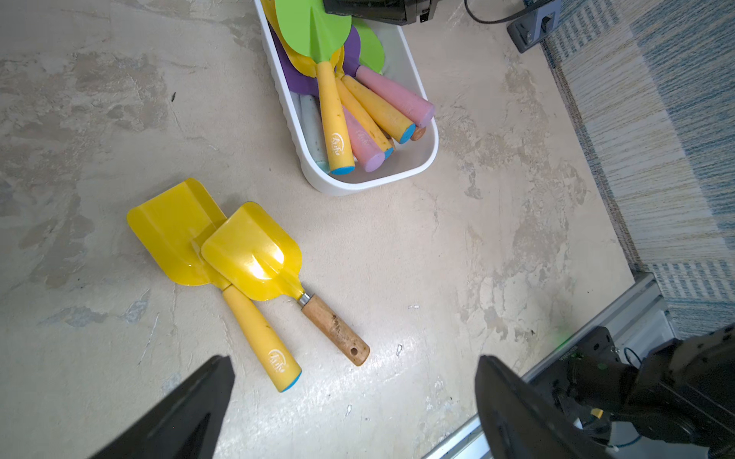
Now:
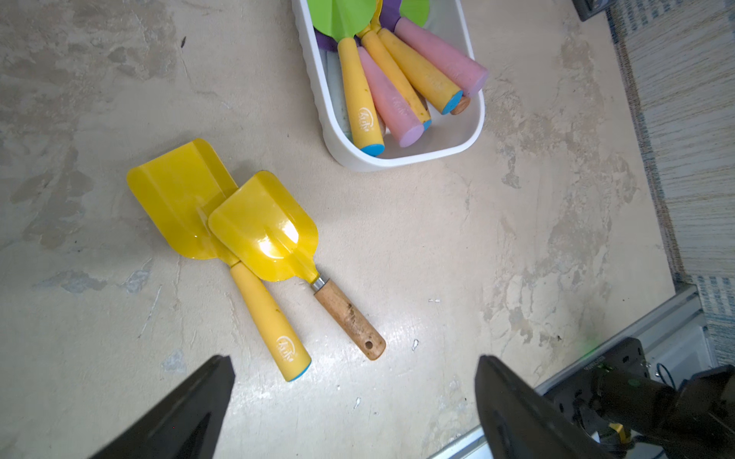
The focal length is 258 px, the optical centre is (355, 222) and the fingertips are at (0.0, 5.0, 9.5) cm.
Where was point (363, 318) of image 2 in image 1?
[348, 328]
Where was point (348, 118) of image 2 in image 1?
[322, 147]
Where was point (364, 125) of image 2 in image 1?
[336, 150]
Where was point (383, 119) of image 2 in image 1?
[350, 149]
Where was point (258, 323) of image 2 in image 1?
[250, 340]
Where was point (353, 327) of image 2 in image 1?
[338, 336]
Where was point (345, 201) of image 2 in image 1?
[324, 223]
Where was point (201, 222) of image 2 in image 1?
[194, 252]
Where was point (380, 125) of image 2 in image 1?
[350, 149]
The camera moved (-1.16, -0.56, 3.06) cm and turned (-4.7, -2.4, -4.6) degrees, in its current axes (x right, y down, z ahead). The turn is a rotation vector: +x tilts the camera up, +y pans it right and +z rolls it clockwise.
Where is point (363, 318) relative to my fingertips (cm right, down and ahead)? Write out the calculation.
In image 1: (348, 328)
Lens distortion: small, but non-square pixels can throw off triangulation
Estimated depth ≈ 23.8 cm
Right of the camera ≈ 0.8 cm
Down from the camera ≈ 8.3 cm
From the fingertips = (right, down, depth) - fingertips = (0.8, 8.3, 23.8) - (0.0, 5.0, 9.5) = (0.8, 3.3, 14.3) cm
If I closed now, would that point be between the fingertips? no
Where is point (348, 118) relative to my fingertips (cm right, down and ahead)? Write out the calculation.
In image 1: (322, 147)
Lens distortion: small
With the camera's turn undone = (322, 147) rotated by (4.7, 2.4, 4.6) degrees = (339, 122)
Disparity in x = 339 - 348 = -9 px, too small to triangulate
Estimated depth ≈ 23.7 cm
Right of the camera ≈ -0.6 cm
Down from the camera ≈ -9.1 cm
From the fingertips = (right, down, depth) - fingertips = (-0.6, -9.1, 23.7) - (0.0, 5.0, 9.5) = (-0.6, -14.1, 14.2) cm
If I closed now, would that point be between the fingertips? no
